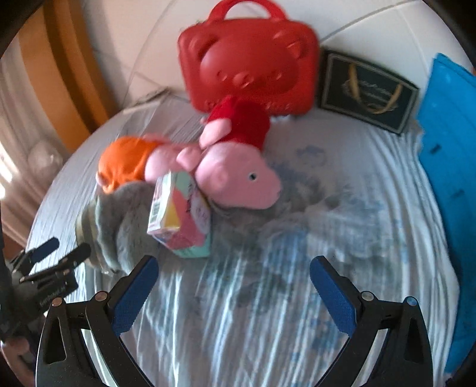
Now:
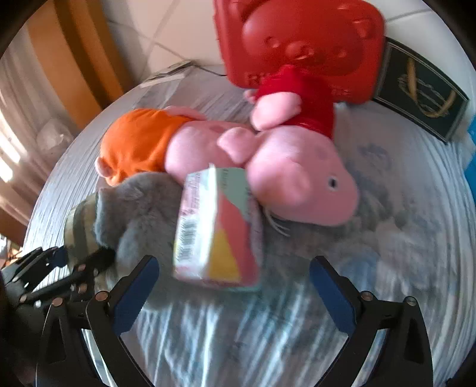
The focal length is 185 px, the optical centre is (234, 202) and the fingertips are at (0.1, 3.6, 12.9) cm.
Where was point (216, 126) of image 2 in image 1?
[177, 147]
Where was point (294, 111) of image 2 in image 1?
[226, 131]
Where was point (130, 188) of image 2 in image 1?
[123, 192]
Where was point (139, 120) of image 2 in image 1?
[126, 146]
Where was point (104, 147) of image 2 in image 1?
[102, 164]
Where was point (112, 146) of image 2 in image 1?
[108, 164]
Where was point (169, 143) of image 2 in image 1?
[147, 161]
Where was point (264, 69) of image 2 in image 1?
[218, 97]
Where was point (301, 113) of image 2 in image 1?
[231, 132]
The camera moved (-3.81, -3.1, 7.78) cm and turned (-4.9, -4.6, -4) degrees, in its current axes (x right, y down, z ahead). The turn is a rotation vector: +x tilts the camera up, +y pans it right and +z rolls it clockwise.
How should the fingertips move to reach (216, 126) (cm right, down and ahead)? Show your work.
Match in image 1: (177, 147)
Lens distortion: too large to triangulate
Estimated depth ≈ 16.2 cm
Right of the camera ≈ -1.7 cm
Down from the camera ≈ -7.1 cm
From the fingertips = (right, down, depth) − fingertips = (-1.7, -7.1, 16.2) − (0.1, 3.6, 12.9) = (-1.8, -10.7, 3.3) cm
Between the fingers? no
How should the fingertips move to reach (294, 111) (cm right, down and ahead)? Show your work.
Match in image 1: (226, 131)
Lens distortion: too large to triangulate
Estimated depth ≈ 13.9 cm
Right of the camera ≈ 5.2 cm
Down from the camera ≈ -7.8 cm
From the fingertips = (right, down, depth) − fingertips = (5.2, -7.8, 13.9) − (0.1, 3.6, 12.9) = (5.1, -11.4, 1.0) cm
Between the fingers? no
